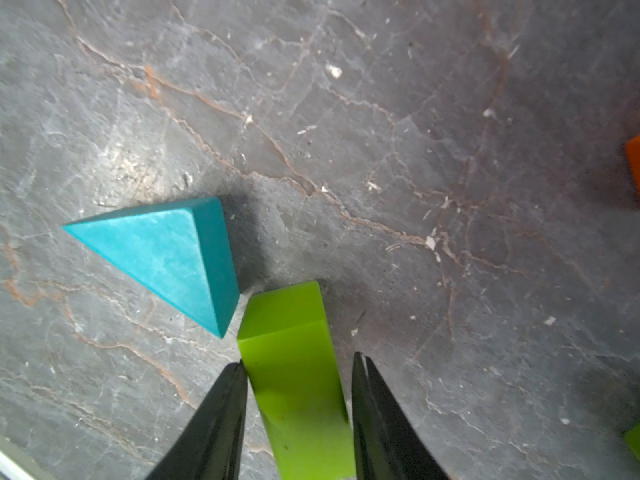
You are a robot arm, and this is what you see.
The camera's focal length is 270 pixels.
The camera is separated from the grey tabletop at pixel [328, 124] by 101 mm.
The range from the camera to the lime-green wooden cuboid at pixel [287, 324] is 87 mm.
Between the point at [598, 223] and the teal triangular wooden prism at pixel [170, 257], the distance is 163 mm.
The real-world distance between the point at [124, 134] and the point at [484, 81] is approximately 135 mm.
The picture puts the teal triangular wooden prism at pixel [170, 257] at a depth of 76 mm.
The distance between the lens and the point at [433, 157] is 108 mm.
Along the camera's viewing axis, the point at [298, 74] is 96 mm out.
